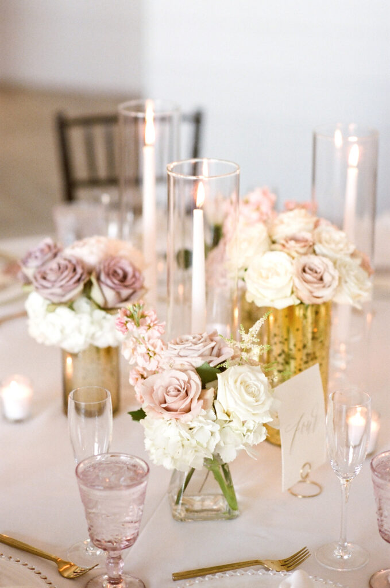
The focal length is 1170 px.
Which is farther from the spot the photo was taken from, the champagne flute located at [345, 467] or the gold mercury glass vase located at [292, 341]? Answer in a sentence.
Depth comparison of the champagne flute located at [345, 467] and the gold mercury glass vase located at [292, 341]: the farther is the gold mercury glass vase.

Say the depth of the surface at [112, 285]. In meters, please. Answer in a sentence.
The picture puts the surface at [112, 285] at a depth of 1.54m.

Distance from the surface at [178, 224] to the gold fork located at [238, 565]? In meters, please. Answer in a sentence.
From the gold fork located at [238, 565] to the surface at [178, 224] it is 0.44m.

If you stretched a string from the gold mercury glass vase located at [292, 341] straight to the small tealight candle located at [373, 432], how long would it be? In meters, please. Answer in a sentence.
As the crow flies, the gold mercury glass vase located at [292, 341] to the small tealight candle located at [373, 432] is 0.16m.

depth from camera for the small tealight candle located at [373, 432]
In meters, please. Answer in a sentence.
The camera sees the small tealight candle located at [373, 432] at a depth of 1.53m.

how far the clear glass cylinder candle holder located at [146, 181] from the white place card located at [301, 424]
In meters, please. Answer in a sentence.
In the real scene, the clear glass cylinder candle holder located at [146, 181] and the white place card located at [301, 424] are separated by 0.49m, point to point.

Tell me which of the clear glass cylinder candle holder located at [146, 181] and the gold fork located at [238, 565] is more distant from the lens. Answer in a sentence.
Comparing the clear glass cylinder candle holder located at [146, 181] with the gold fork located at [238, 565], the object at greater depth is the clear glass cylinder candle holder.

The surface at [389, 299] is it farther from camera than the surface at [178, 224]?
Yes

